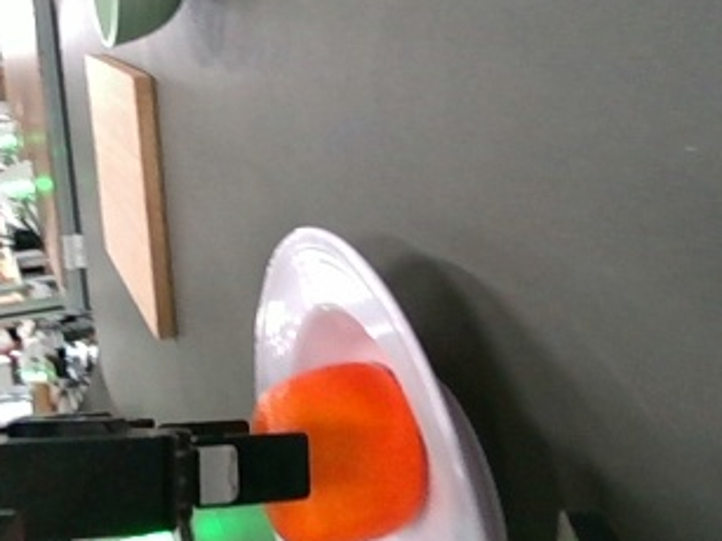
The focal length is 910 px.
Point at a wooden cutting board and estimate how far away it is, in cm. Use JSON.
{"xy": [125, 111], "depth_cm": 82.1}
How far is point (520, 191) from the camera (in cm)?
26.1
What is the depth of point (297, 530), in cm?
32.3
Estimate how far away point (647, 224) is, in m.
0.21
